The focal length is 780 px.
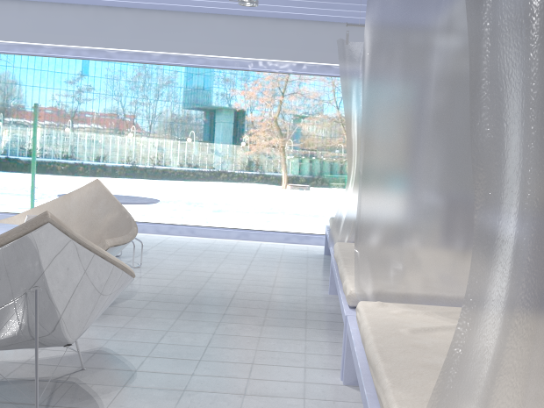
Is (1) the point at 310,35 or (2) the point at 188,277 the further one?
(1) the point at 310,35

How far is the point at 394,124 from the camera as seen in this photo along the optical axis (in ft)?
11.3

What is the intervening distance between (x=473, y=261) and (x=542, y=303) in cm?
15

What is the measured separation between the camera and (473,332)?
4.39 ft

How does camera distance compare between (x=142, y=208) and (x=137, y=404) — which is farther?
(x=142, y=208)

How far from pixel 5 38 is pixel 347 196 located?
15.7 feet

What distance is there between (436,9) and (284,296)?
105 inches

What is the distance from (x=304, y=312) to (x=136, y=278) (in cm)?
150

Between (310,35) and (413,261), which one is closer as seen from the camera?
(413,261)

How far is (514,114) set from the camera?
1.25 metres

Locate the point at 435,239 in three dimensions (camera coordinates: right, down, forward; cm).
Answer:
(73, 16, 345)

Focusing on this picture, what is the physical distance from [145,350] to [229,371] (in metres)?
0.51

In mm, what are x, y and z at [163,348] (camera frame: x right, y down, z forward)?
(-535, 717, 3915)

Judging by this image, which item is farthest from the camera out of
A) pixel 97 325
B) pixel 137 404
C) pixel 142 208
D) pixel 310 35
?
pixel 142 208

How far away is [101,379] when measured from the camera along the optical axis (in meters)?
3.36

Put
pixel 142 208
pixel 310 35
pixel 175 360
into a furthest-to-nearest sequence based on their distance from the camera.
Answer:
pixel 142 208, pixel 310 35, pixel 175 360

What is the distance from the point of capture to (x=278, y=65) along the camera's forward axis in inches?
337

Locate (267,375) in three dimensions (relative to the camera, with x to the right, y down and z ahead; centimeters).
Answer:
(-2, 78, 356)

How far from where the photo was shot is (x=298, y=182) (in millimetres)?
10279

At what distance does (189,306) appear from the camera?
4.96 m

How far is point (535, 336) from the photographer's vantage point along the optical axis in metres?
1.25

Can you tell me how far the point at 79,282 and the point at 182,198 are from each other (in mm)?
7491

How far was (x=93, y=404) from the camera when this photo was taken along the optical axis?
3040 millimetres
